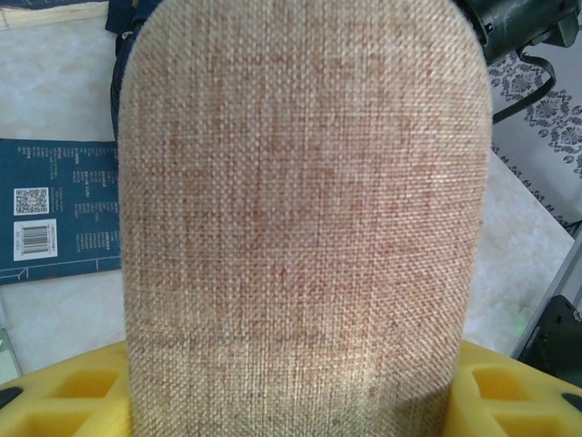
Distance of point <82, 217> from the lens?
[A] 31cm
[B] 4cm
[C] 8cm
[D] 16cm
A
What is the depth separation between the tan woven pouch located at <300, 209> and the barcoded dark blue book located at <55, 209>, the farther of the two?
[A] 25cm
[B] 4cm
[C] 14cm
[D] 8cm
A
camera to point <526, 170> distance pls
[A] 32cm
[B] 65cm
B
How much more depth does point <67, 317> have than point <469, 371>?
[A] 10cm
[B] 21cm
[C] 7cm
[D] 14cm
B
